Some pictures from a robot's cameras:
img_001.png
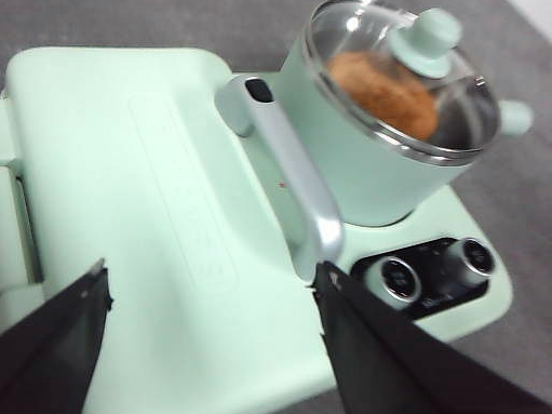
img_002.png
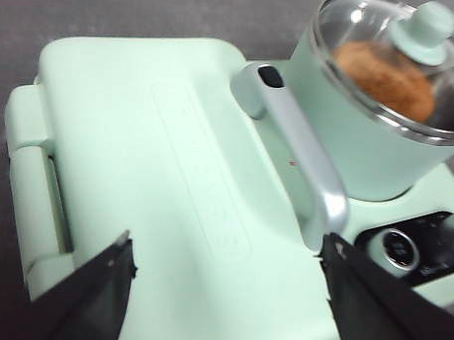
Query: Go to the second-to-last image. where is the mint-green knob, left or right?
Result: right
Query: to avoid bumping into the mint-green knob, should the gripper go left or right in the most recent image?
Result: left
